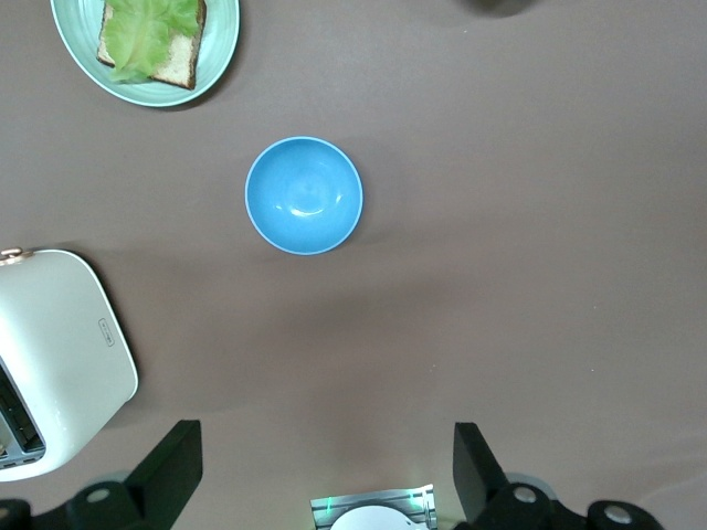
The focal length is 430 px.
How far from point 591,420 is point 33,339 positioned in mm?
730

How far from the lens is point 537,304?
0.583 metres

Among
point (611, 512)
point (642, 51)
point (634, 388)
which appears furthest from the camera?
point (634, 388)

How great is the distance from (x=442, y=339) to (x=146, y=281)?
0.409 meters

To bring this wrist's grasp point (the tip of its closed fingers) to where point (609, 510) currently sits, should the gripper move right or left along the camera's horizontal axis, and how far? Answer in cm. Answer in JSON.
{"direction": "right", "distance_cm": 6.7}

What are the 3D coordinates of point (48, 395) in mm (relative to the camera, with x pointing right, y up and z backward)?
(-322, -132, -442)

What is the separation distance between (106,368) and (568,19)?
690 mm

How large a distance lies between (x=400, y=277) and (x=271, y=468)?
0.364 meters

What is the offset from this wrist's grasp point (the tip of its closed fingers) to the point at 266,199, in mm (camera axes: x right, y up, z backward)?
(-97, 146, -346)

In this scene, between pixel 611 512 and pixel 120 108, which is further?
pixel 120 108

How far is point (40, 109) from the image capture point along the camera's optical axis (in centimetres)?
50.4

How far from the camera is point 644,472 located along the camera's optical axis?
26.35 inches

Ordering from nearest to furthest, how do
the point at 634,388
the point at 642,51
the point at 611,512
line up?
the point at 611,512 < the point at 642,51 < the point at 634,388

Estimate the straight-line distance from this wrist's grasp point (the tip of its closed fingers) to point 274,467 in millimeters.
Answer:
563

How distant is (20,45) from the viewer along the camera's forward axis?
484 mm

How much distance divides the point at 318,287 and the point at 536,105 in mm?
351

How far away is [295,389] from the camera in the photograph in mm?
618

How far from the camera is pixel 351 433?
64.1 cm

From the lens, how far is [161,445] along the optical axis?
129mm

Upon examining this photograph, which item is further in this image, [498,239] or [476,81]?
[498,239]

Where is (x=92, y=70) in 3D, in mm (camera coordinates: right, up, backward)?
(-296, 223, -474)

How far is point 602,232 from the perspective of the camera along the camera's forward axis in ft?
1.820

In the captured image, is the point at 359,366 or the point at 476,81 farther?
the point at 359,366

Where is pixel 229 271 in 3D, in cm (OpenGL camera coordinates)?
(-16.9, -0.2, -56.5)

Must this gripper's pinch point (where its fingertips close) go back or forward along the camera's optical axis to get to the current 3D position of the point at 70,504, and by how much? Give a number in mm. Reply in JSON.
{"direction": "back", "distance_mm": 63}

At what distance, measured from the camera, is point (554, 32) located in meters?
0.486

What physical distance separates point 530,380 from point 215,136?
54.1 centimetres
